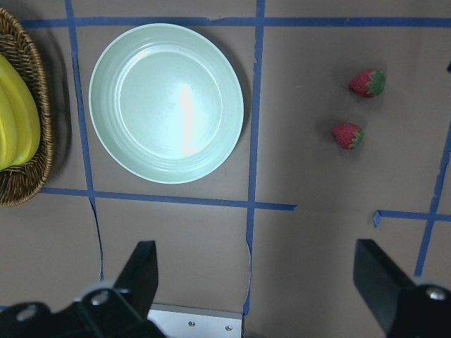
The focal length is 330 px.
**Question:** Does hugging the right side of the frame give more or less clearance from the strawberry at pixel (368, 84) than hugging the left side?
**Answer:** less

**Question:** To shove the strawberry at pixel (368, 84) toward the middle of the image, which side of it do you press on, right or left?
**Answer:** right

